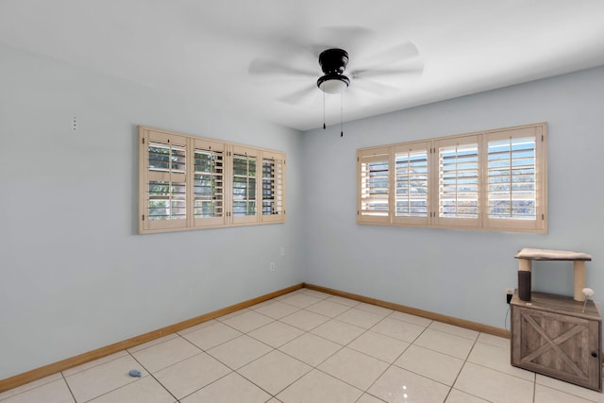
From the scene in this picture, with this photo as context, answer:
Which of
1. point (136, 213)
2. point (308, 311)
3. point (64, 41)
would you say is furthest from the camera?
point (308, 311)

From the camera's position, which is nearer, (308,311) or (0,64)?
(0,64)

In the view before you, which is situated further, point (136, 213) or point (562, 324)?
point (136, 213)

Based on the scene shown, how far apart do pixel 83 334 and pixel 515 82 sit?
4449 millimetres

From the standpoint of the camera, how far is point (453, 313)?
3.17 metres

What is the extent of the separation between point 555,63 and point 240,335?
370cm

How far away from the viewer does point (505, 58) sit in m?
2.27

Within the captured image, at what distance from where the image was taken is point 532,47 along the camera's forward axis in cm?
212

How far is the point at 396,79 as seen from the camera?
8.67 feet

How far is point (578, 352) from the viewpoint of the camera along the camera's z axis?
2.12 metres

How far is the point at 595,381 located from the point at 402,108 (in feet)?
9.53

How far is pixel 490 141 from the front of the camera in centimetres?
291

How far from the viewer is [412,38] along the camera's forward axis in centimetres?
201

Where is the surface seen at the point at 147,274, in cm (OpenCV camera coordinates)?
(-151, 71, 285)

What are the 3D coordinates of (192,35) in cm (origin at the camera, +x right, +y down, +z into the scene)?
(-74, -113, 197)

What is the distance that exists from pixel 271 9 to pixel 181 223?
2.20 metres

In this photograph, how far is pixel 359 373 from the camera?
2297mm

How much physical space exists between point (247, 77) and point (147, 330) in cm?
259

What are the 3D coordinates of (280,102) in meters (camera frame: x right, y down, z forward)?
(-0.24, -1.11, 3.27)

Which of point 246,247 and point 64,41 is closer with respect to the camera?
point 64,41

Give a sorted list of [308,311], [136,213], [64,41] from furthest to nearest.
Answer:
[308,311], [136,213], [64,41]

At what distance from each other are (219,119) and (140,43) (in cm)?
140

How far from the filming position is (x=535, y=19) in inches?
70.5
